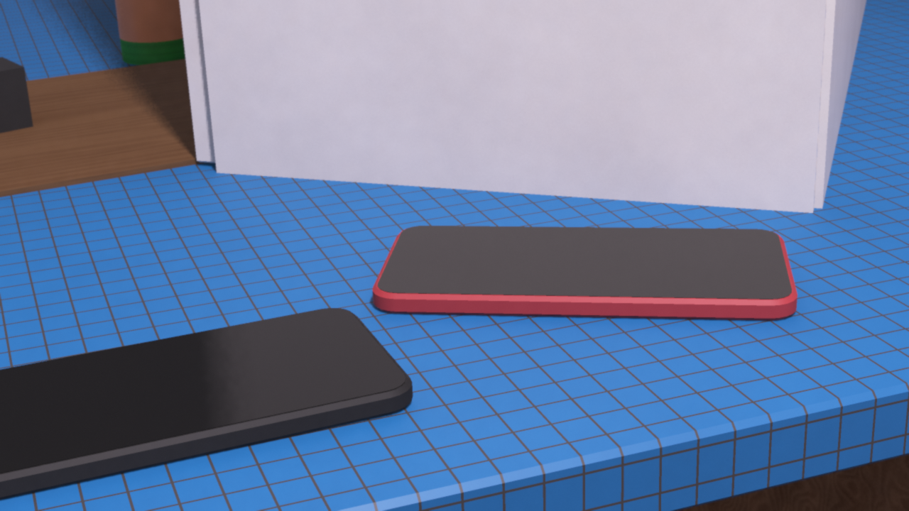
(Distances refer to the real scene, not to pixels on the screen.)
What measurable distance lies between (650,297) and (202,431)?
0.172m

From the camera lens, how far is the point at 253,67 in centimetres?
65.9

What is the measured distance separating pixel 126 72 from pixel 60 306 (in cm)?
37.1

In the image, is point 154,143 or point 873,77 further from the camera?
point 873,77

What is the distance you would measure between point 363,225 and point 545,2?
12.5cm

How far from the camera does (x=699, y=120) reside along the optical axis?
60.3 cm

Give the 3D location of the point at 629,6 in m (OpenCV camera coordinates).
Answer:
(0.075, -0.106, 0.594)

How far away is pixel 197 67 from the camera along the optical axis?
2.221ft

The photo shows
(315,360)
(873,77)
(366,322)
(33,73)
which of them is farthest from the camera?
(33,73)

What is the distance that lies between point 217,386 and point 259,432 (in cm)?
3.0

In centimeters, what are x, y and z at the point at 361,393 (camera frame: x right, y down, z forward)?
(-2.9, 4.4, 44.1)

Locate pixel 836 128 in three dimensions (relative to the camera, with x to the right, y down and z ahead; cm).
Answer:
(18.9, -6.3, 68.8)

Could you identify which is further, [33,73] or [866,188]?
[33,73]

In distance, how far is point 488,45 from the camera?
0.620 metres

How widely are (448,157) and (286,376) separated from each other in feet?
0.708

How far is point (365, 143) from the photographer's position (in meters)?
0.656

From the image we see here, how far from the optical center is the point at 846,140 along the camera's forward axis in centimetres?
69.8

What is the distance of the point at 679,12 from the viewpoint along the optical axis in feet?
1.931

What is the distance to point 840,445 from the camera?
17.63 inches

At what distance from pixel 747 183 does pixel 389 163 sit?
0.166 m

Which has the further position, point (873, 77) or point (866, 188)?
point (873, 77)

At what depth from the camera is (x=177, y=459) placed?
1.379ft

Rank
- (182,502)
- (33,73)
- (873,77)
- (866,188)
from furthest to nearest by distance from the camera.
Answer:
(33,73) → (873,77) → (866,188) → (182,502)
